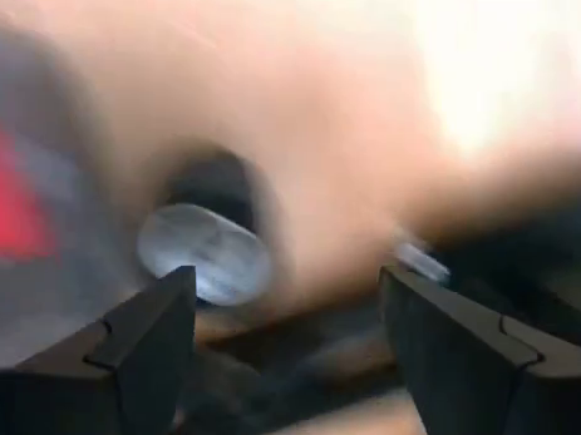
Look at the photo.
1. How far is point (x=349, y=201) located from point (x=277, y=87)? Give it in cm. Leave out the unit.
5.7
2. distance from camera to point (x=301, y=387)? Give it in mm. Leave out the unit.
189
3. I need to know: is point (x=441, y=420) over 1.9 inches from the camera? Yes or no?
yes
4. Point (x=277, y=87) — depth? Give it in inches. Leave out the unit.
6.0
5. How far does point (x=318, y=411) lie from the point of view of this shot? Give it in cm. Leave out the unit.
19.4
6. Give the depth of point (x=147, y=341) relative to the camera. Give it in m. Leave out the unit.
0.068
